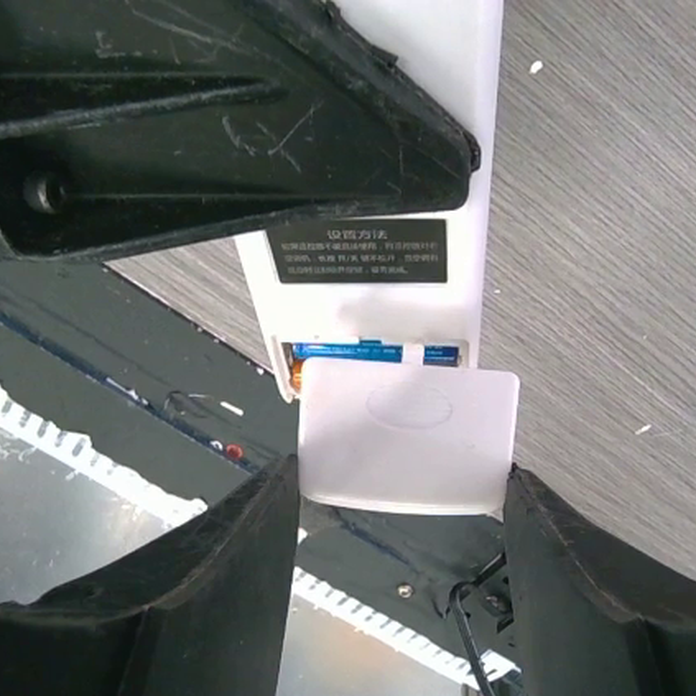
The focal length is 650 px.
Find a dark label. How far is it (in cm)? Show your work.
Location: (339, 250)
Opposite edges: (272, 252), (446, 250)
Span in pixels = √((446 - 272)² + (252 - 250)²) = 174 px
True span ≈ 3.6 cm
Depth = focal length · true span / span in pixels = 650 · 3.6 / 174 = 13.4 cm
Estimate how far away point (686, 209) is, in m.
0.283
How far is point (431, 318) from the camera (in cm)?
14.7
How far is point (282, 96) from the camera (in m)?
0.098
